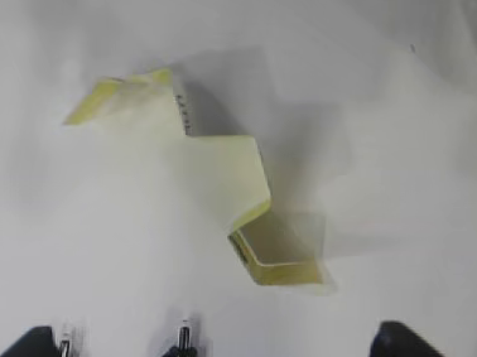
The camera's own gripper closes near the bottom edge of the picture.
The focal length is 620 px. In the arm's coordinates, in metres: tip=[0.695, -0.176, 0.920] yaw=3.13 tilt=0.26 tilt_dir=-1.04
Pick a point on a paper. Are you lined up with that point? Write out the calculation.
Paper: at (232, 175)
Going straight down, the gripper lands at: (247, 211)
Offset right in the image ≈ -0.006 m
Offset up in the image ≈ 0.014 m
Image right, in the arm's axes = (cos(yaw), sin(yaw)) = (cos(3.13), sin(3.13)) = (-1.000, 0.012)
Image up, in the arm's axes = (-sin(yaw), cos(yaw)) = (-0.012, -1.000)
Move = offset right × image right + offset up × image up = -0.006 × (-1.000, 0.012) + 0.014 × (-0.012, -1.000) = (0.006, -0.014) m
Goal = tip + move = (0.695, -0.176) + (0.006, -0.014) = (0.701, -0.190) m
Distance to move = √(0.006² + (-0.014)²) = 0.015 m
Lined up (within 0.02 m)? 0.015 < 0.02, so yes
